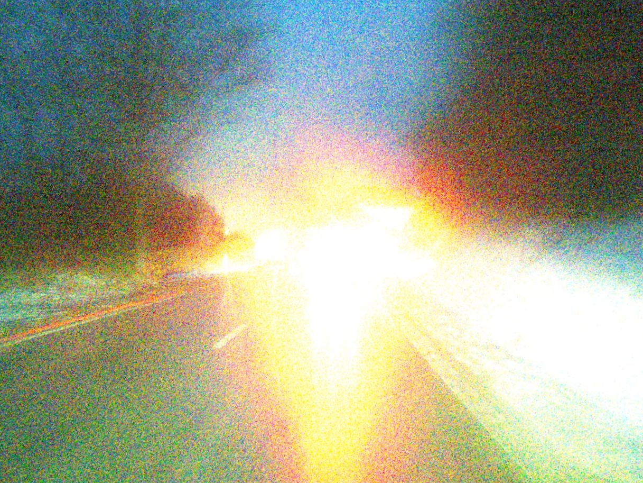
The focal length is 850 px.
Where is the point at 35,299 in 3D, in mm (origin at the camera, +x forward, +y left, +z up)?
(20865, 7006, -1364)

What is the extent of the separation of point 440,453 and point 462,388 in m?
3.04

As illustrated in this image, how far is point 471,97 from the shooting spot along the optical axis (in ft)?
101

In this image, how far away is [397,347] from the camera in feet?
41.8

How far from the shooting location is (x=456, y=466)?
6.09 m

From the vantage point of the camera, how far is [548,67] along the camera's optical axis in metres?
23.9

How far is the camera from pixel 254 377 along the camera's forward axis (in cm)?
975

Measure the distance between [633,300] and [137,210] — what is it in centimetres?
2211

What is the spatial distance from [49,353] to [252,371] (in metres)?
3.13

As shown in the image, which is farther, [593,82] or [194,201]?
[194,201]

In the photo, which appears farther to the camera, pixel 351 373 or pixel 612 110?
pixel 612 110

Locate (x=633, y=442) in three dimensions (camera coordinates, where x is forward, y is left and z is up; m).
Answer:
(6.94, -2.54, -1.55)

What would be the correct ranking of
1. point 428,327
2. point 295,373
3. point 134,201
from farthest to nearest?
point 134,201 → point 428,327 → point 295,373

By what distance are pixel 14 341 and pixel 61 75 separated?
13848 mm

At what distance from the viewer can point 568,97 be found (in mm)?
24490

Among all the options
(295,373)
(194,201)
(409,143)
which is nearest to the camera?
(295,373)

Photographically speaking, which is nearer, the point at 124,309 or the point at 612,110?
the point at 124,309

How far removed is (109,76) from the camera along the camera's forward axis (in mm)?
26499

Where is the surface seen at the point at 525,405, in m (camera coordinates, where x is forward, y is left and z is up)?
(7.90, -1.89, -1.45)

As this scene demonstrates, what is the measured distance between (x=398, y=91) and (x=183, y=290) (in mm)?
20245

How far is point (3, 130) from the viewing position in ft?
76.4

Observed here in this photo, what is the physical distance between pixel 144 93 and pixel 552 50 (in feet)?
40.6

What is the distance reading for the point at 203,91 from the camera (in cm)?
2760
